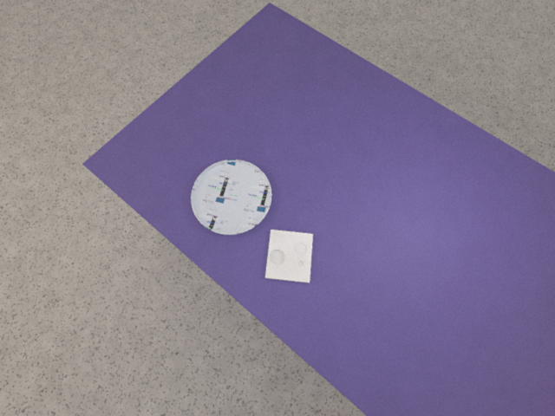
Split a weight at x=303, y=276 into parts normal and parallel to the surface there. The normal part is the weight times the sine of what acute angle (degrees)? 90
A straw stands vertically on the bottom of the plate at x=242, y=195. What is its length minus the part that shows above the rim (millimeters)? 15
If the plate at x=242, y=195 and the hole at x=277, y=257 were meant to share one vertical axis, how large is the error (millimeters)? 237
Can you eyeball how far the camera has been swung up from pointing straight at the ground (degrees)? 19
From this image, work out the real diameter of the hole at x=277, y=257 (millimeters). 45
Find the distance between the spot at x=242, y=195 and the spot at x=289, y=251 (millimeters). 231
